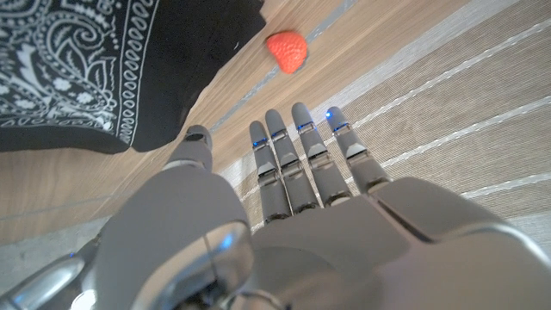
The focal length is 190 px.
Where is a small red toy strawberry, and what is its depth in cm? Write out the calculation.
Location: (287, 52)
Edge pixels: (274, 58), (305, 39)
Size in pixels = √((305 - 274)² + (58 - 39)²) = 36 px
Real size ≈ 4.1 cm
Distance from the camera = focal length × real size / size in pixels = 190 × 4.1 / 36 = 21.6 cm
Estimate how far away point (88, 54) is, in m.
0.142
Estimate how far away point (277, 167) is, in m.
0.135
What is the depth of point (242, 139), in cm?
52.6
